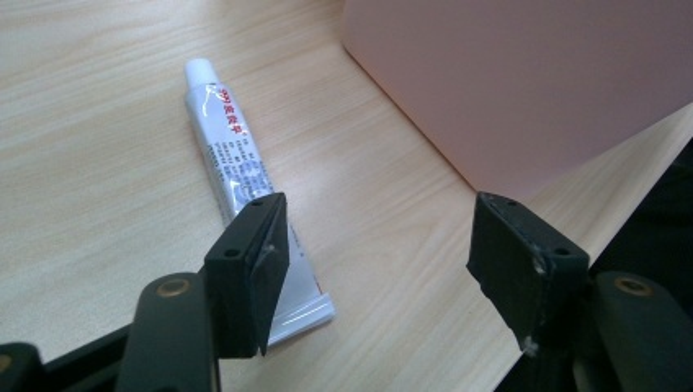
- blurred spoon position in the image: Can't see any blurred spoon.
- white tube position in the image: <236, 175>
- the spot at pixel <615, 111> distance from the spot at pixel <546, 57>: 3.0 centimeters.
